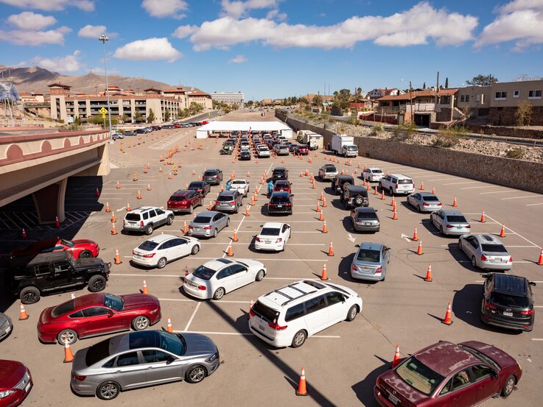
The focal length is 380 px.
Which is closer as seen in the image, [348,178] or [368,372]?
[368,372]

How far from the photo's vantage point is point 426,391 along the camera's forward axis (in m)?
7.73

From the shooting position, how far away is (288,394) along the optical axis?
29.3 feet

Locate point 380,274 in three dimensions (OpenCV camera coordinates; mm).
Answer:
(4221, 2769, 15003)

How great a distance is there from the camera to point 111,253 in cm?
1923

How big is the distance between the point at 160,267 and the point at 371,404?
37.0 ft

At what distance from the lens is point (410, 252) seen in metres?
18.9

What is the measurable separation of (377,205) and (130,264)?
17.7 metres

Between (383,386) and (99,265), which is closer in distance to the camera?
(383,386)

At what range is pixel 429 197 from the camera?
25527mm

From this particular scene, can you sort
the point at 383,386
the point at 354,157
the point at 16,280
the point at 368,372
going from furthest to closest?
the point at 354,157 → the point at 16,280 → the point at 368,372 → the point at 383,386

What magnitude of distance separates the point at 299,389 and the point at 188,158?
47.7 m

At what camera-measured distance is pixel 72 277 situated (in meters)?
14.7

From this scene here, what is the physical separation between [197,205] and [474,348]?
70.5 feet

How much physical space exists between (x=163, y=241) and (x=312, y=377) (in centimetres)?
1014

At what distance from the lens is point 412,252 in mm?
18940

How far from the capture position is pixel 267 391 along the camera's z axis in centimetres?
903

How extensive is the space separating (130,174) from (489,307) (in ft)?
123

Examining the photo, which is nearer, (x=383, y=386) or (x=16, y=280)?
(x=383, y=386)

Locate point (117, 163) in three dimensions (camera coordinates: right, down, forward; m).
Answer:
(-19.21, -4.96, 47.65)

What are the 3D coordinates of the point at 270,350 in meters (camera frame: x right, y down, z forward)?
(-0.02, 4.12, 10.78)

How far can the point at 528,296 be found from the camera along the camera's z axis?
11879mm

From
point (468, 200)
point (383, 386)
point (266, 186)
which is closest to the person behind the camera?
point (383, 386)
